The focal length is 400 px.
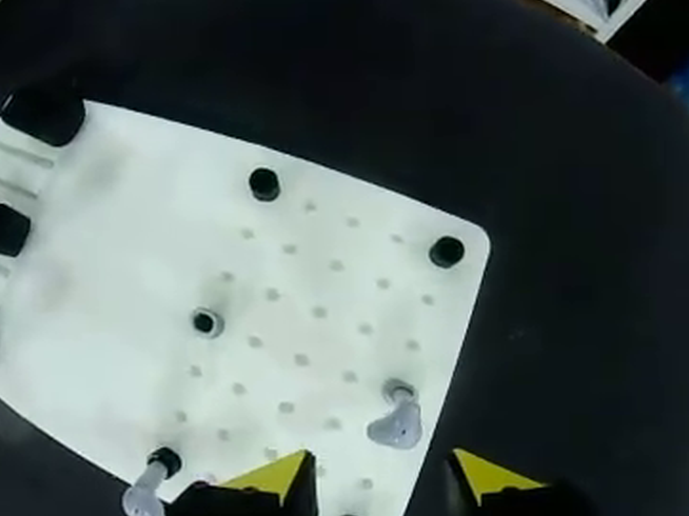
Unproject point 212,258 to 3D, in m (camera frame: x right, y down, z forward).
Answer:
(-0.055, -0.001, 0.161)

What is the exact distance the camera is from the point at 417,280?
0.539ft

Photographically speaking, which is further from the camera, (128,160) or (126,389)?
(128,160)

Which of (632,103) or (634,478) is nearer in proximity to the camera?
(634,478)

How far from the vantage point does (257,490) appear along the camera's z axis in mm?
82

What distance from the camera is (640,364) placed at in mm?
165

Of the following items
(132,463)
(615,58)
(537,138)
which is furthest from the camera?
(615,58)

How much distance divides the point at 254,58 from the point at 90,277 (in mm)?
135

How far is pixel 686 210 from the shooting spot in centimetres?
19.2

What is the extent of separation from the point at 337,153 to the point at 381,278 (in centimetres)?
6.2

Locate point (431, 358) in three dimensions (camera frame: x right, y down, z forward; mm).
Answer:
(35, 41, 157)

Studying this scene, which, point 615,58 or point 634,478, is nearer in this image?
point 634,478

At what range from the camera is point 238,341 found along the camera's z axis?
0.154 metres

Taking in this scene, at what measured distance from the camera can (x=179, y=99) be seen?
186 mm

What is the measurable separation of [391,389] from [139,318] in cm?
10.8

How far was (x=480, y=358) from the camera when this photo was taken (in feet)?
0.531

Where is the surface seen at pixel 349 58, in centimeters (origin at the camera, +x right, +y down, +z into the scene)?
(0.0, -10.7, 19.6)

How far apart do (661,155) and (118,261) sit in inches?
12.44

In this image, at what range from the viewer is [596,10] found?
107.5 cm

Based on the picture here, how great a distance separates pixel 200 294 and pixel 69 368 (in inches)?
2.93

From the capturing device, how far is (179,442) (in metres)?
0.142

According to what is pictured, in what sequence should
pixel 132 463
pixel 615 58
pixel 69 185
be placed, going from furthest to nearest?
pixel 615 58
pixel 69 185
pixel 132 463

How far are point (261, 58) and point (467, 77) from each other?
110 millimetres
